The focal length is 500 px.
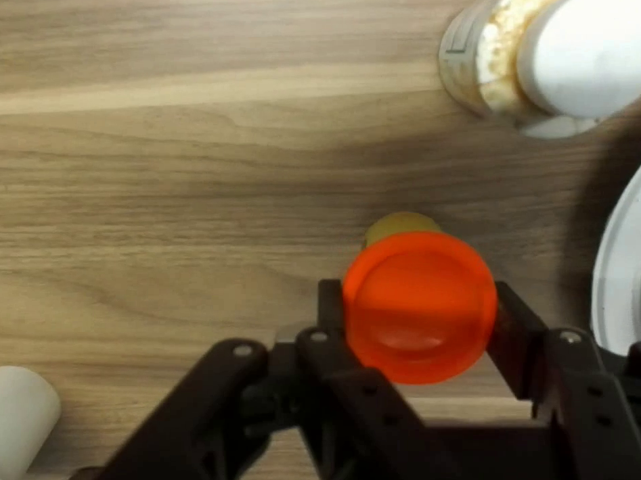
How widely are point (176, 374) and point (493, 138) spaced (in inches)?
7.65

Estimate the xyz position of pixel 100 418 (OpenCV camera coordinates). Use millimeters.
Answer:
(-123, 100, 278)

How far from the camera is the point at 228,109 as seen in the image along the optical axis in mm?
210

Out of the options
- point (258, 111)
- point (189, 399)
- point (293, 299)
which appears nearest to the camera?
point (189, 399)

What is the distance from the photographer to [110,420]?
0.912 ft

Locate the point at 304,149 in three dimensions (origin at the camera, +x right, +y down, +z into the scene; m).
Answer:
(-0.007, -0.039, 0.214)

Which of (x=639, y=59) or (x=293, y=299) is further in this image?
(x=293, y=299)

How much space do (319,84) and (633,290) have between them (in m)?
0.156

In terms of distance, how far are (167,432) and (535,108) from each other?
0.111 metres

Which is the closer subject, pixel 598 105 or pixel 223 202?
pixel 598 105

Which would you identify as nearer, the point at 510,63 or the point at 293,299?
the point at 510,63

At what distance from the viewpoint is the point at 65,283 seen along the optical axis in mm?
248

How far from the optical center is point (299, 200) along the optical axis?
222mm

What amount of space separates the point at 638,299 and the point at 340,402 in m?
0.175

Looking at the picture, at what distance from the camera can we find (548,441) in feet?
0.301

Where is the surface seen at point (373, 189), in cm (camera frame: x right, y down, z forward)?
(2.3, -2.2, 21.7)

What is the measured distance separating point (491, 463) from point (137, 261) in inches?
7.72

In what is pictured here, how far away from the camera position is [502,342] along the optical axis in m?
0.148

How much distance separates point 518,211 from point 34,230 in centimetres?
22.4

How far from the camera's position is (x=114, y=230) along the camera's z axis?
0.235 metres

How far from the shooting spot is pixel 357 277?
0.518ft

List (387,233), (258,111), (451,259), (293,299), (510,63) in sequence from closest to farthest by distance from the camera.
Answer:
(510,63)
(451,259)
(387,233)
(258,111)
(293,299)

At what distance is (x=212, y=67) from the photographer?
205mm
